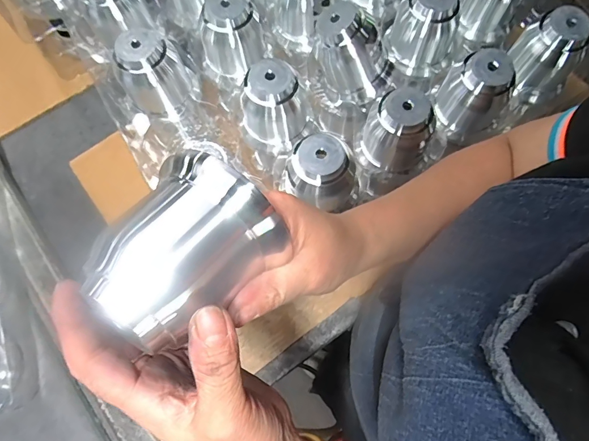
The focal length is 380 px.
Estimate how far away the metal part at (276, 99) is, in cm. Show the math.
Endpoints: (273, 58), (273, 148)
True size ~ 10.3 cm
Apparent size = 148 - 58 = 90 px
Depth = focal length * true size / apparent size = 380 * 10.3 / 90 = 43.5 cm
